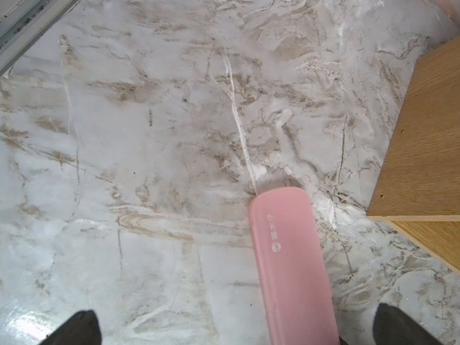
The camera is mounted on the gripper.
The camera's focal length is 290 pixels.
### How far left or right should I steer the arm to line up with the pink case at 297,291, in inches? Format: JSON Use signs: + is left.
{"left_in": -2.5}

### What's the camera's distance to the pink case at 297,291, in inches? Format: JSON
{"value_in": 11.8}

